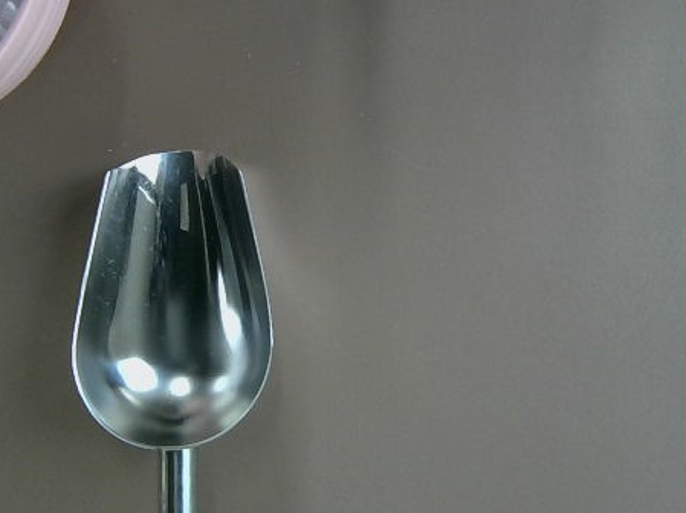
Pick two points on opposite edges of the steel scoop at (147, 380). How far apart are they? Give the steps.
True size ≈ 9.2 cm
Opposite edges: (77, 380), (265, 380)
Size in pixels = 265 - 77 = 188 px
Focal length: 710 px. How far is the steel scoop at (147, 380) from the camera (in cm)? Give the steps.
Depth = focal length · true size / size in pixels = 710 · 9.2 / 188 = 34.7 cm
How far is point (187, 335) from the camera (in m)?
0.357
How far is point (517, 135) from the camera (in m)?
0.370
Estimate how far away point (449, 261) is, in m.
0.375
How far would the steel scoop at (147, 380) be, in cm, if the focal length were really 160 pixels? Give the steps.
Depth = focal length · true size / size in pixels = 160 · 9.2 / 188 = 7.8 cm
